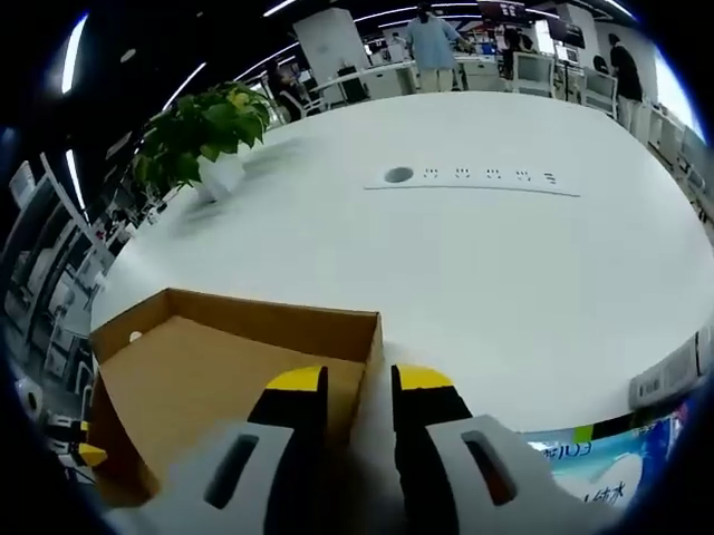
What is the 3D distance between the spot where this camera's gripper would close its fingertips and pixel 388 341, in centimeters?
4.1

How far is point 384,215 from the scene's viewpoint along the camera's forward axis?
0.26 m

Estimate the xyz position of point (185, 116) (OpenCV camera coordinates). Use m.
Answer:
(-0.351, -0.300, 0.311)

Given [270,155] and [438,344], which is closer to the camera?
[438,344]

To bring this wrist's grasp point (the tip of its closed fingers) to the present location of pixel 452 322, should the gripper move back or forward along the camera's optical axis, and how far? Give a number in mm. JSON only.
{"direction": "forward", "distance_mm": 32}

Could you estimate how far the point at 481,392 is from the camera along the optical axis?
0.12 meters

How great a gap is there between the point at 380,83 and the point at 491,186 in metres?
2.84

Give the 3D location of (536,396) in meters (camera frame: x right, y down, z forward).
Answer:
(0.117, 0.088, 0.102)

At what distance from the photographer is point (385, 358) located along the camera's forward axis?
0.16 m

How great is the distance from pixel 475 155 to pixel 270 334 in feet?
1.13

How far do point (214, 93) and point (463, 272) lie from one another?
1.903ft

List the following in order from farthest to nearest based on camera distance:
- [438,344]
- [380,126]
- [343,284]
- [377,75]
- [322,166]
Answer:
1. [377,75]
2. [380,126]
3. [322,166]
4. [343,284]
5. [438,344]

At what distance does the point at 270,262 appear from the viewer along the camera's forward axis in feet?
0.88

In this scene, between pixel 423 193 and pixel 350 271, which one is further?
pixel 423 193

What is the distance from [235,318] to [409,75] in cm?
336.2

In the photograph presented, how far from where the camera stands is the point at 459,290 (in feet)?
0.57

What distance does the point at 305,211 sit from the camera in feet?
1.04

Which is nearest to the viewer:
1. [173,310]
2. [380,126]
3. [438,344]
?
[438,344]

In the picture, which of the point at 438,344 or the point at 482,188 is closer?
the point at 438,344

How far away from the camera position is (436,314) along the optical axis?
6.60 inches

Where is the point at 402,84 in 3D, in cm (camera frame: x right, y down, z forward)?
(53.4, -216.4, 220.0)

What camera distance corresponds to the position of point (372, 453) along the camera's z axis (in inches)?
4.50

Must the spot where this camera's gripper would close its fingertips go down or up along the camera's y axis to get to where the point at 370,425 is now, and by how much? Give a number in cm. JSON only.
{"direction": "down", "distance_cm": 5.1}

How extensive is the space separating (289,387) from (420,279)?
14.1cm

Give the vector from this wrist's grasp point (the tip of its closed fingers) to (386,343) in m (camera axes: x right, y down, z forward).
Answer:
(0.010, 0.004, 0.038)

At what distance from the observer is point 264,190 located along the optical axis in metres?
0.42

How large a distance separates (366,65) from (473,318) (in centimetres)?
552.1
